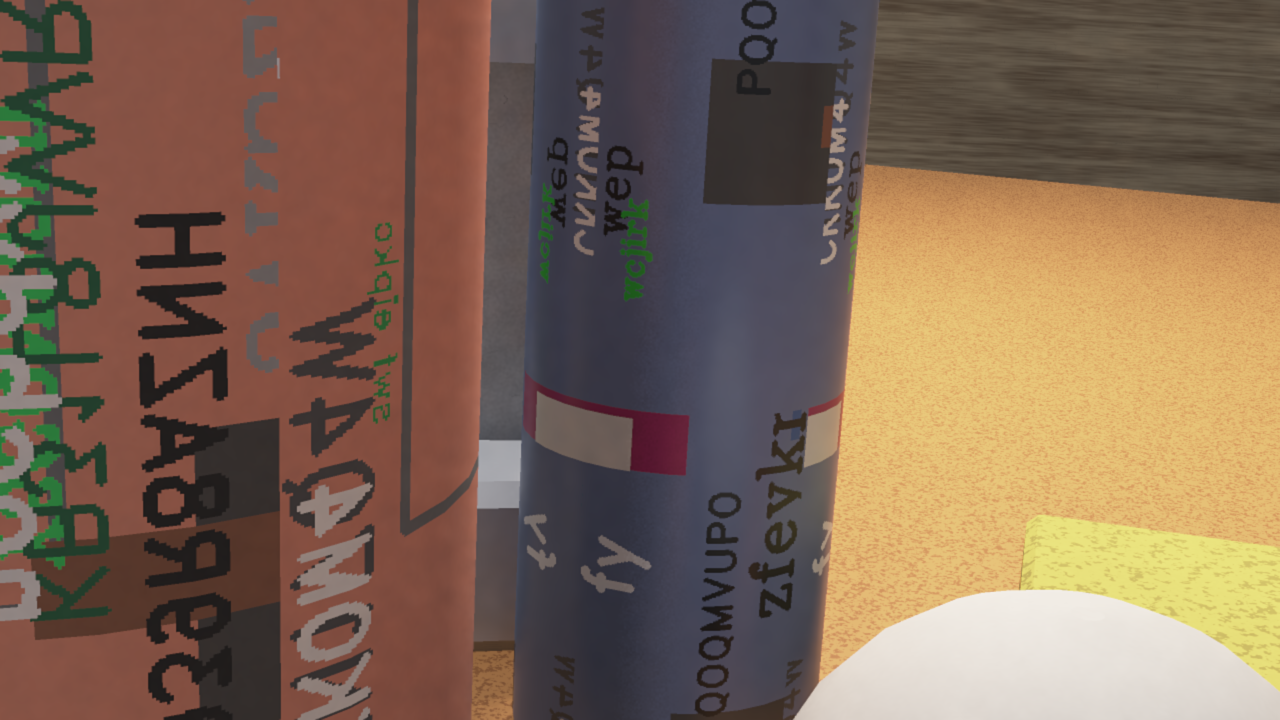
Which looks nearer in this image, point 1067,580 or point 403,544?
point 403,544

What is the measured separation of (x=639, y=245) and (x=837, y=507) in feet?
0.611

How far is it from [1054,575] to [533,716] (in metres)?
0.094

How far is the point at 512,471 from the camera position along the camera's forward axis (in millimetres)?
287

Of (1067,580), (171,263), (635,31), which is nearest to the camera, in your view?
(171,263)

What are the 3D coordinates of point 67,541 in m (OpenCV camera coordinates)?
(-0.046, 0.015, 0.118)

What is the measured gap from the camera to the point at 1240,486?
42.1 cm

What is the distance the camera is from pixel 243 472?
4.89 inches

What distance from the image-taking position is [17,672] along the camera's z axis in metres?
0.119

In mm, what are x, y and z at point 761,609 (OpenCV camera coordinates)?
(19, 39, 231)

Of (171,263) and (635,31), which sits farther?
(635,31)

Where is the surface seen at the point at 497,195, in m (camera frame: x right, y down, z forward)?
(-0.028, -0.033, 0.294)

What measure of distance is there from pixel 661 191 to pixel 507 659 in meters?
0.115

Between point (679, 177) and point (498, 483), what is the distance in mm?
91

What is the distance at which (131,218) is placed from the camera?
114 millimetres

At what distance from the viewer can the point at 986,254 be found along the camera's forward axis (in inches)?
31.79

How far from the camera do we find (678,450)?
0.724 feet

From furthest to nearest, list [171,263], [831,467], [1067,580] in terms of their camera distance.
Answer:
[1067,580] → [831,467] → [171,263]

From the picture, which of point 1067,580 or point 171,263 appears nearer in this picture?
point 171,263

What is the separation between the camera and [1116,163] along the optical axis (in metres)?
2.593

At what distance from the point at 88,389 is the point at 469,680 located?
65 millimetres

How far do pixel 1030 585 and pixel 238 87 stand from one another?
0.181 m

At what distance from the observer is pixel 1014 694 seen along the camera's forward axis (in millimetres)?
142
